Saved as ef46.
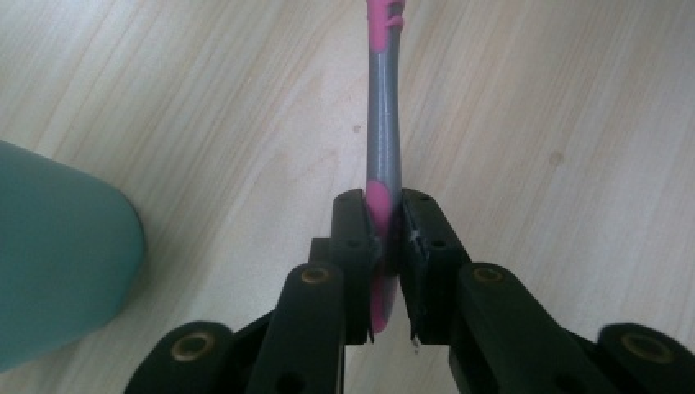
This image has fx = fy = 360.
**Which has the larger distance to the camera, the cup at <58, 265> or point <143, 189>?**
point <143, 189>

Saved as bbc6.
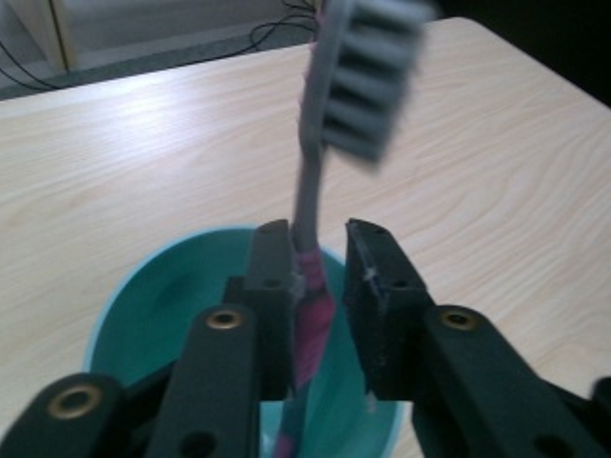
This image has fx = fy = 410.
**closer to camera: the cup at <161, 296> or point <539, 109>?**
cup at <161, 296>

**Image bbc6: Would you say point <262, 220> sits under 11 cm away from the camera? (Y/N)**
N

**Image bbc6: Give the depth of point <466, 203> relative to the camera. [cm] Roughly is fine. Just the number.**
33

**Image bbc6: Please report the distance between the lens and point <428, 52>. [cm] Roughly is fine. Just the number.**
47

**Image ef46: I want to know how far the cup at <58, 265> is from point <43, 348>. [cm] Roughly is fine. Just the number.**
3

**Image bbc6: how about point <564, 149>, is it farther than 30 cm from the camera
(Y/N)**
Y

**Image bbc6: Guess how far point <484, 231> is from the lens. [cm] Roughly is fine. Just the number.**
31

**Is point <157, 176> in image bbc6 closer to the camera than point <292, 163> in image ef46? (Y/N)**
N

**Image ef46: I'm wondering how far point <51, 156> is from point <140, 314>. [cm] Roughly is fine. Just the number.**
9

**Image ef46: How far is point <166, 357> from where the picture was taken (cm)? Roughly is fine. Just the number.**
5

